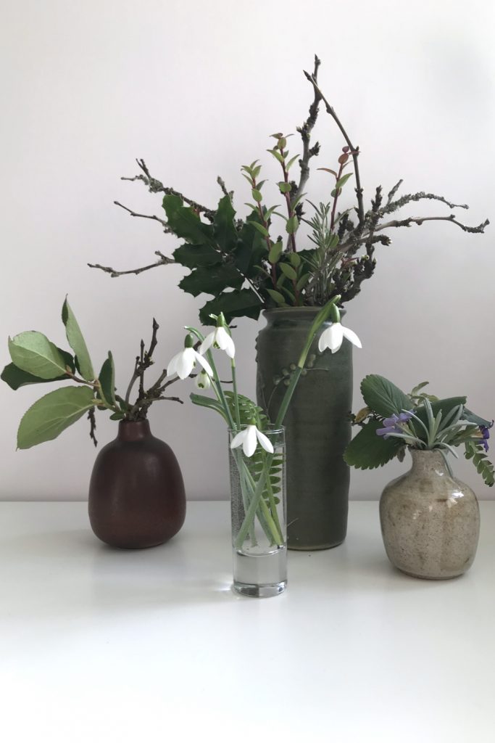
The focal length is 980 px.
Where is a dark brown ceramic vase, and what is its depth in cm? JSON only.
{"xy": [135, 489], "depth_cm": 77.8}
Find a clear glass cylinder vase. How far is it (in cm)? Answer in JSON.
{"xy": [259, 517], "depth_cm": 70.1}
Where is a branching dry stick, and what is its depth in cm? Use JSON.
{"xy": [348, 143], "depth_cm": 77.5}
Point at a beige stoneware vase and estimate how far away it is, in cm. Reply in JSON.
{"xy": [429, 520], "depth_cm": 70.2}
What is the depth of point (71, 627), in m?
0.66
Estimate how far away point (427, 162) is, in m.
0.91
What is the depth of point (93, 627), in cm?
65.4
